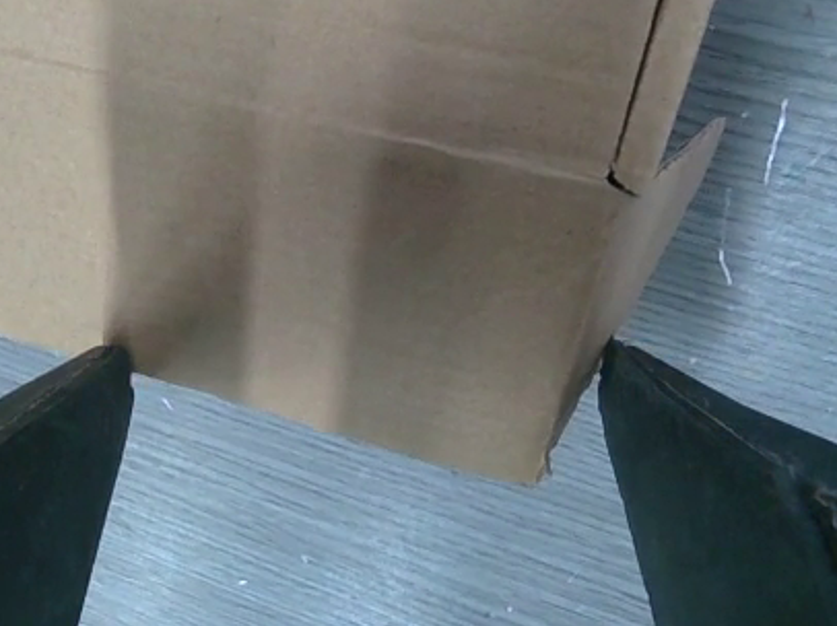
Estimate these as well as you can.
**Question:** I need the approach-axis distance from the fingertips to the cardboard near 266,75.
**Answer:** 1.0 cm

**Question:** Where does the cardboard near 266,75 sit laterally compared with the fingertips?
**Answer:** 1.2 cm to the left

